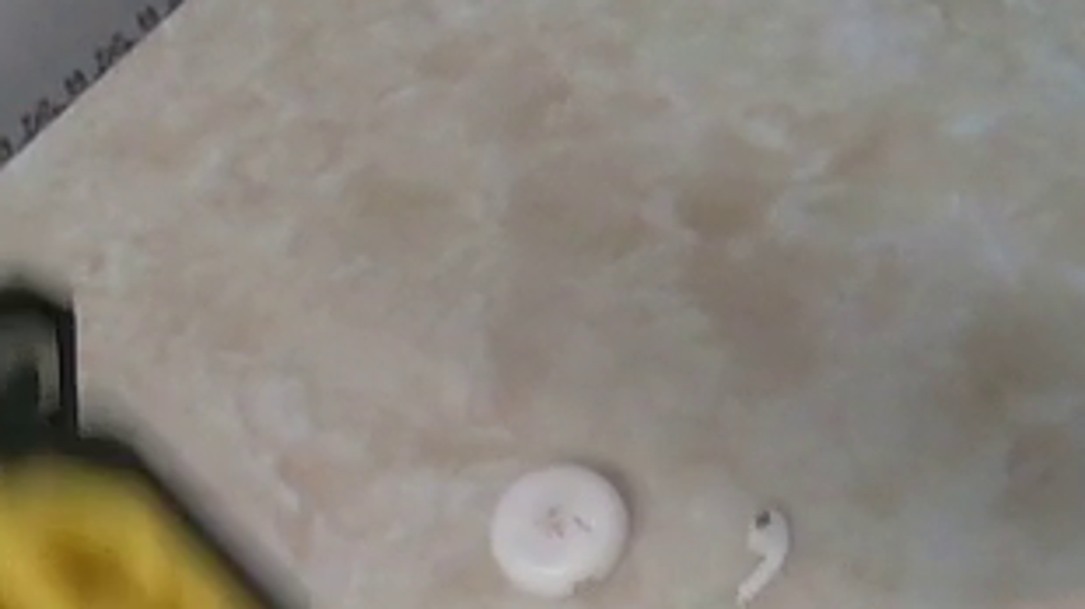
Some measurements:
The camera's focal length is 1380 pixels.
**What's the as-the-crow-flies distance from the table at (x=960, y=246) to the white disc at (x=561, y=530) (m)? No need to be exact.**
roughly 0.19 meters

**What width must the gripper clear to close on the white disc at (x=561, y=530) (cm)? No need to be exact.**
Roughly 5 centimeters.

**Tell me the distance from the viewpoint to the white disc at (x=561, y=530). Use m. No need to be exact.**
Maybe 0.48 meters.

